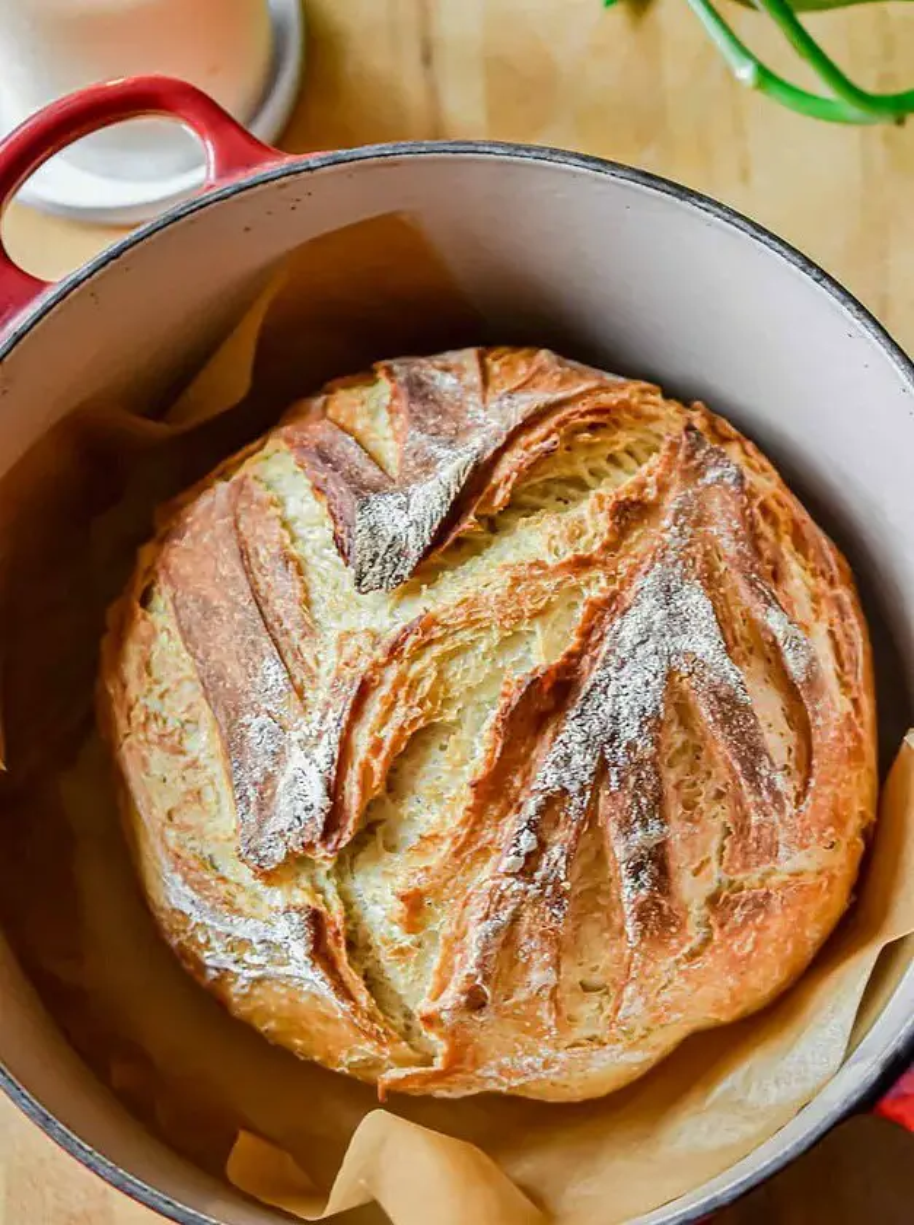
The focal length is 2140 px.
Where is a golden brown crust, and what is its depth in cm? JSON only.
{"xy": [491, 729], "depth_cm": 53.3}
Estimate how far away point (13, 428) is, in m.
0.562
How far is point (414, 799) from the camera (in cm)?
54.4
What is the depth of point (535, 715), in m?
0.535
